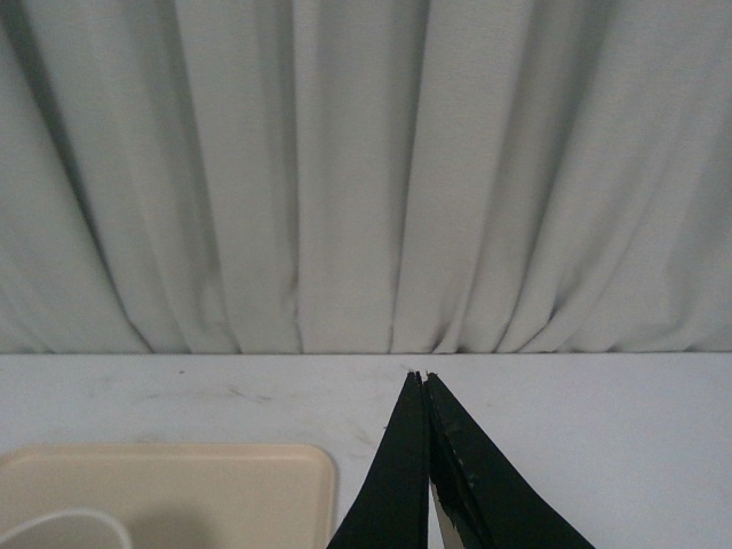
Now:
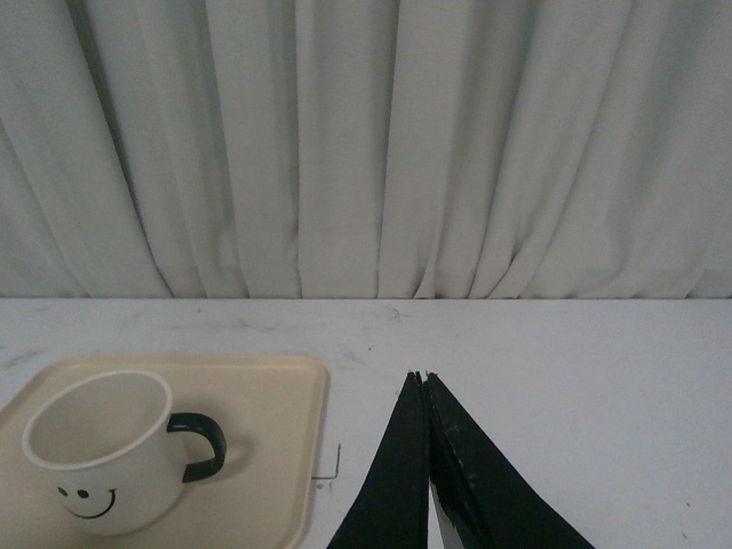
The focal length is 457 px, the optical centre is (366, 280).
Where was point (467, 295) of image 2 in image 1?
[494, 349]
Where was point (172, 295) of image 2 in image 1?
[150, 350]
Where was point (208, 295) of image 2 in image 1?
[193, 351]
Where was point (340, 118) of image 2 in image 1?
[351, 154]
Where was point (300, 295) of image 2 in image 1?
[300, 351]
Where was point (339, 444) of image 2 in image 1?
out of view
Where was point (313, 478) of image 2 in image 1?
out of view
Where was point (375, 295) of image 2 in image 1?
[388, 350]
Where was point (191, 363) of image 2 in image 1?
[169, 450]
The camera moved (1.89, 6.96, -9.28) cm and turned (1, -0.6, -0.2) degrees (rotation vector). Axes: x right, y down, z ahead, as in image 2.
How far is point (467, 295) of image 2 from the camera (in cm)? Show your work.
In image 1: (494, 349)
Lens distortion: small
Without the rotation = (494, 349) rotated by (-1, 0.6, 0.2) degrees = (499, 358)
Shift in y = 358 - 295 = 63 px
Pixels from centre = 358 - 280 = 78 px
Depth = (focal length * move down - pixels from centre * move ahead) / shift = (457 * 6.96 - 78 * (-9.28)) / 63 = (3180.72 - (-723.84)) / 63 = 3904.56 / 63 = 62.0 cm
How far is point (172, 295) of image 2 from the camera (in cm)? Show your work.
In image 1: (150, 350)
Lens distortion: small
Without the rotation = (150, 350) rotated by (-1, 0.6, 0.2) degrees = (155, 357)
Shift in y = 357 - 295 = 62 px
Pixels from centre = 357 - 280 = 77 px
Depth = (focal length * move down - pixels from centre * move ahead) / shift = (457 * 6.96 - 77 * (-9.28)) / 62 = (3180.72 - (-714.56)) / 62 = 3895.28 / 62 = 62.8 cm
